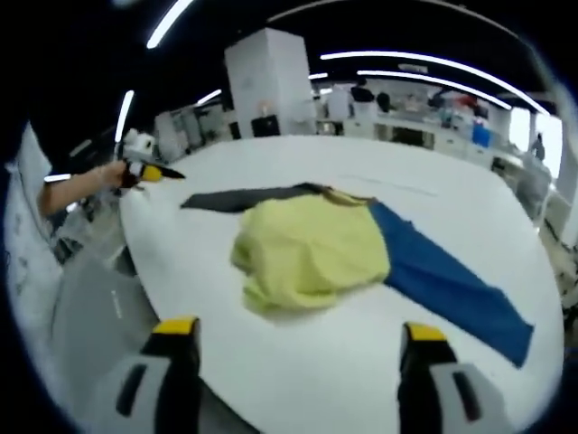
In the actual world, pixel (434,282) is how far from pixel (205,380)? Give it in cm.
Straight line: 33.2 cm.
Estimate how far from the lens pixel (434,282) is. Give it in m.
0.218 m.
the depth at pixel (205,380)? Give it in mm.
The depth is 154 mm.
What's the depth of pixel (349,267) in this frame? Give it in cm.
Its depth is about 25.1 cm.
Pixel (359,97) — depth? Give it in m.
Close to 3.152 m.
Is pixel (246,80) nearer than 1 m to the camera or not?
no
